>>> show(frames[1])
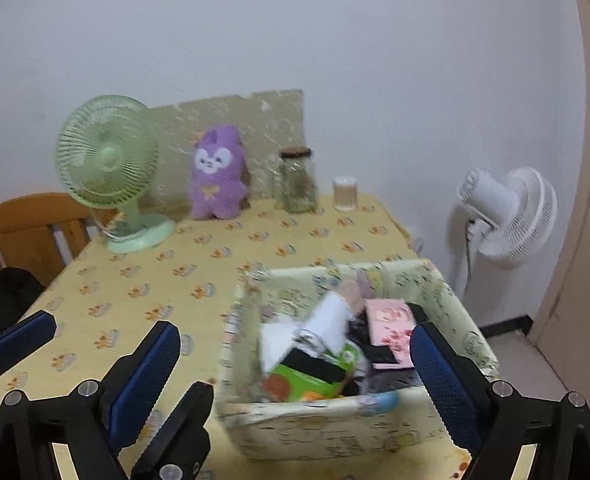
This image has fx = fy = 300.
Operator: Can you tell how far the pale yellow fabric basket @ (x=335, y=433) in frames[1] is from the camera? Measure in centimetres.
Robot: Estimated at 17.5 centimeters.
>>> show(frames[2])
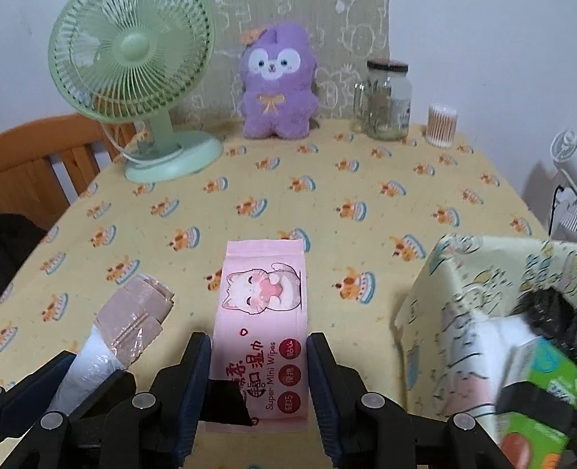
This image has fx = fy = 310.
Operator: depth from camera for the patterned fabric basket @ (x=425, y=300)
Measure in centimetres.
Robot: 16.4 centimeters.
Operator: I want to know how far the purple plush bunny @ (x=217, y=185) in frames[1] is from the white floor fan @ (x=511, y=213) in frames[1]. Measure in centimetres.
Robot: approx 73.1 centimeters
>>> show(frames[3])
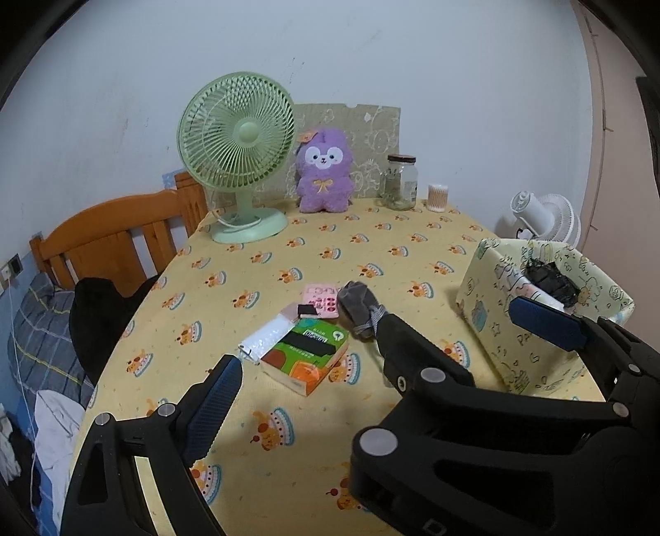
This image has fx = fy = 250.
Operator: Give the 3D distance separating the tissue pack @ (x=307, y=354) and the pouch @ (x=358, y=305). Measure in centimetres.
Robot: Just about 6.5 centimeters.
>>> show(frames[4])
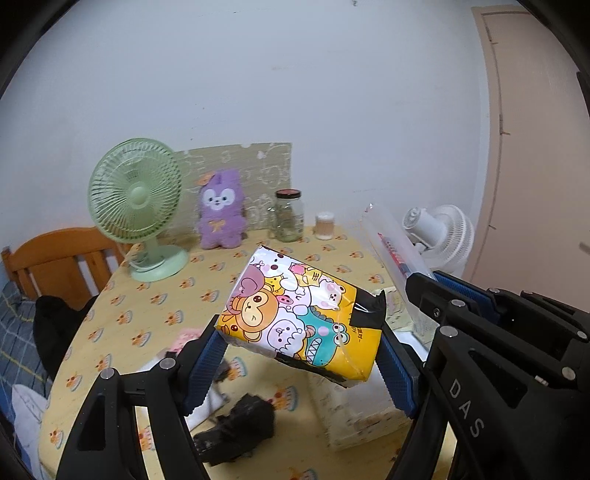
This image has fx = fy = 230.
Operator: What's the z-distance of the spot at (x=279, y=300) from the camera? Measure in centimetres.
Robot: 10.2 centimeters from the camera.
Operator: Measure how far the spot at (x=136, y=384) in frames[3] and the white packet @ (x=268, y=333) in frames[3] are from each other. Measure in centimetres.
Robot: roughly 16.7 centimeters
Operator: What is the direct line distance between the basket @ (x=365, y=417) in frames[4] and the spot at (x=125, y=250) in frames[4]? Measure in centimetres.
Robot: They're about 80.1 centimeters apart.
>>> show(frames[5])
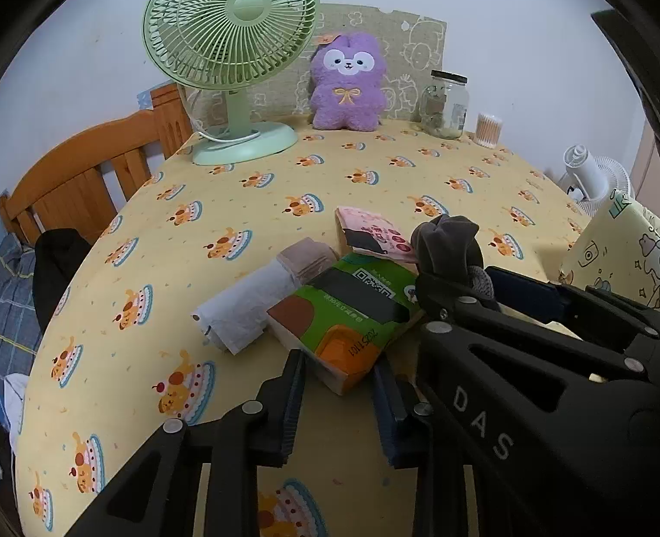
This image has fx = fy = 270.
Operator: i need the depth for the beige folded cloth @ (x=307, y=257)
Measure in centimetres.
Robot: The depth is 15.9 centimeters.
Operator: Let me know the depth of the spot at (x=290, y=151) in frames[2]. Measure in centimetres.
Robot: 49.4 centimeters or so.
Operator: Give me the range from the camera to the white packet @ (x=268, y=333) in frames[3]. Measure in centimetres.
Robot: Approximately 25.2 centimeters.
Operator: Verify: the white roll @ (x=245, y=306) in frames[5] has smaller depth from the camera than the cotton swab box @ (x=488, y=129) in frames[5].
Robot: Yes
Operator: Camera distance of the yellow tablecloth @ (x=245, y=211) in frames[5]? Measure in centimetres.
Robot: It's 23.2 centimeters away.
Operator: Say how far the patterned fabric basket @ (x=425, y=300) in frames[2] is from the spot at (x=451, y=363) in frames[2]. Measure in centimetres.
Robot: Best guess: 5.2 centimeters.
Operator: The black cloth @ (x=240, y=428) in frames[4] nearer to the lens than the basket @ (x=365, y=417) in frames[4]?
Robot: No
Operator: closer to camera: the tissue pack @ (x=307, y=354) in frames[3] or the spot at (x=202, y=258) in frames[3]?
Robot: The tissue pack @ (x=307, y=354) in frames[3], by the look of it.
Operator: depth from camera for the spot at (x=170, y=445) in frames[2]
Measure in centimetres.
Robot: Close to 5.9 centimeters.
